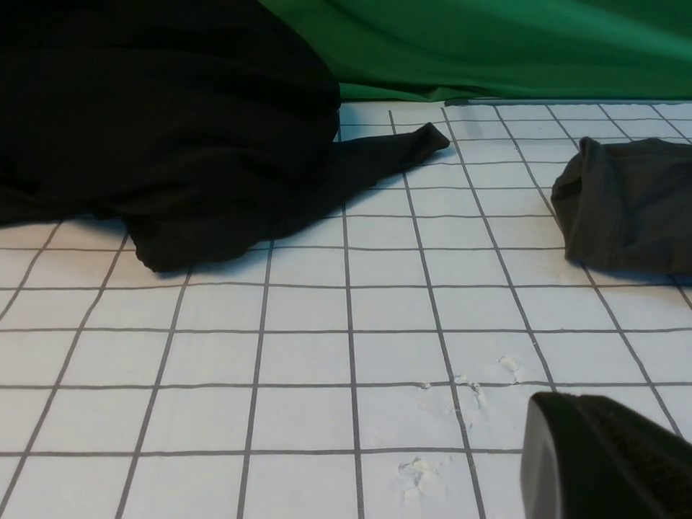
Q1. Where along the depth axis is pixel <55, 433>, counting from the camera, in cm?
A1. approx. 29.1 centimeters

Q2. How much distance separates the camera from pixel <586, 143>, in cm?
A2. approx. 43.4 centimeters

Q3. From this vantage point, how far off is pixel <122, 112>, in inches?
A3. approx. 15.9 inches

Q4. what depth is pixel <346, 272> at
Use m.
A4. approx. 0.396 meters

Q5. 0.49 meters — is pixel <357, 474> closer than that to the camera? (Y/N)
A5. Y

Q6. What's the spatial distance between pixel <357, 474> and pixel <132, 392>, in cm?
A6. approx. 11.8 centimeters

